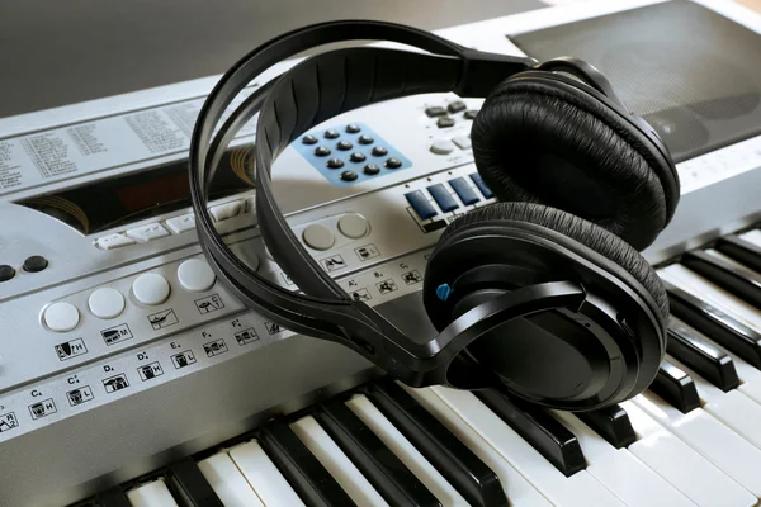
Query: Check: the point at (589, 328) nearer than 33 centimeters to camera? (Y/N)
Result: N
Query: Checking: how far is the headphones seen at (494, 260) from my camera right now (centimeters)?
Result: Looks like 49.6 centimeters.
Query: Distance of the headphones seen at (494, 260) relative to the point at (284, 420) (centimeters)?
Result: 11.9 centimeters or so.
